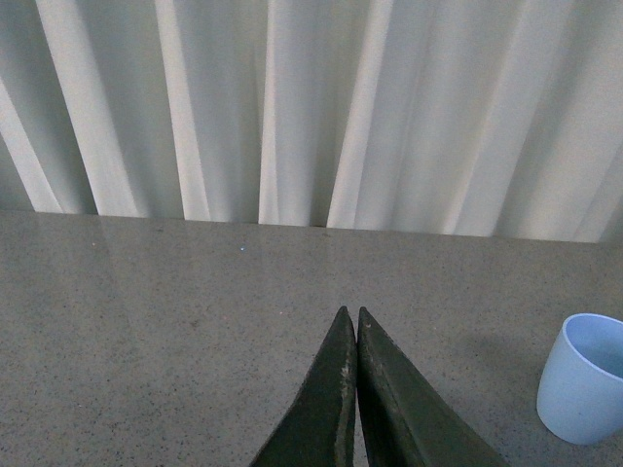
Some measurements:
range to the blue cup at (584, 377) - 31.0 cm
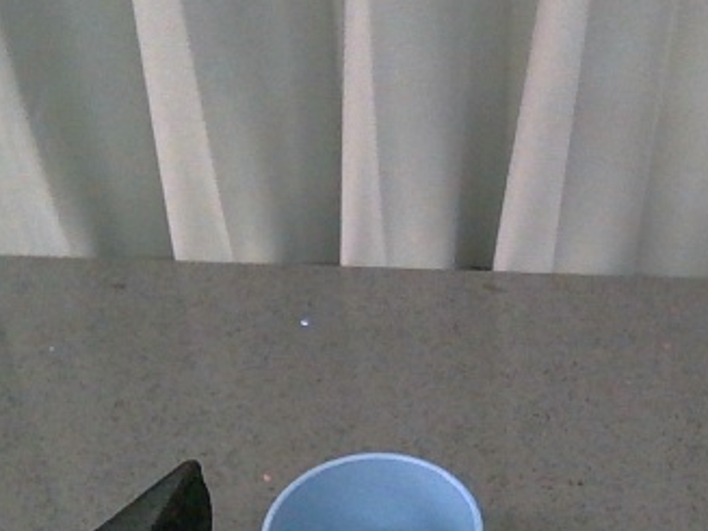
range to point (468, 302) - 64.0 cm
